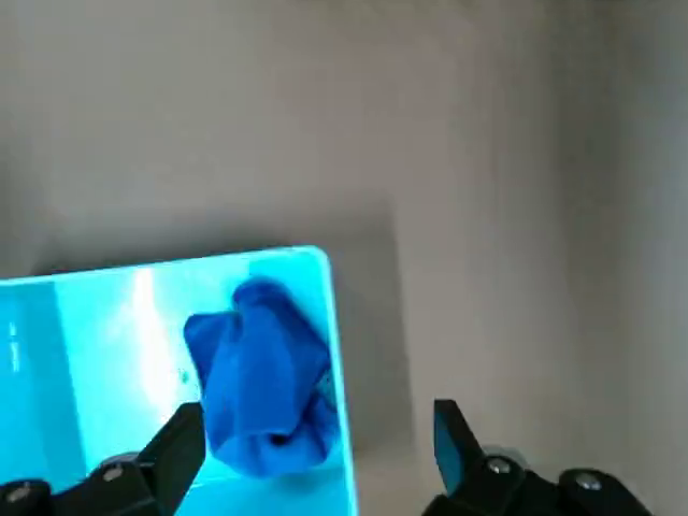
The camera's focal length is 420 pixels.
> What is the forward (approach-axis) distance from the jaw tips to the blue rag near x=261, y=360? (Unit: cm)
Around 19.4 centimetres to go.
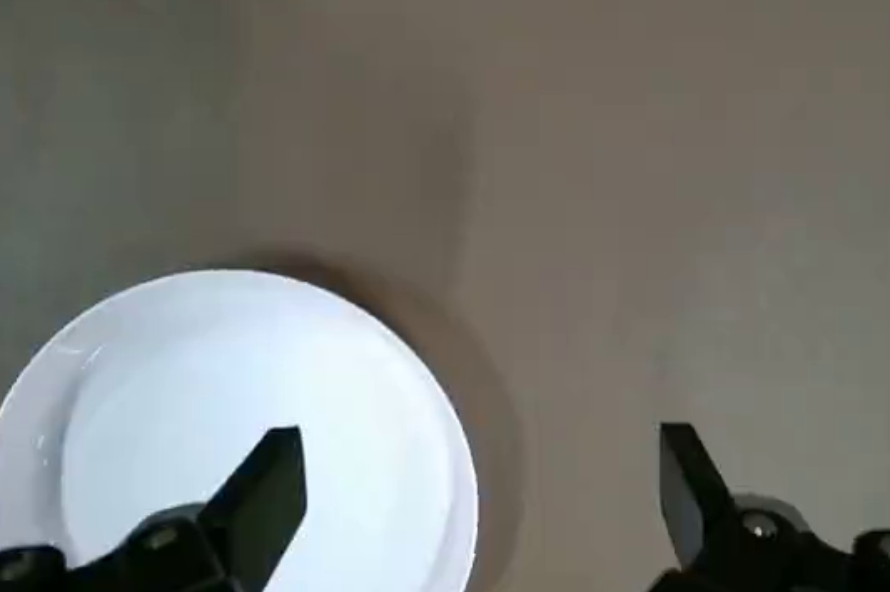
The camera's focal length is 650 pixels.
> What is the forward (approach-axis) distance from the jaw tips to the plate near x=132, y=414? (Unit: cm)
Around 9.5 centimetres to go.
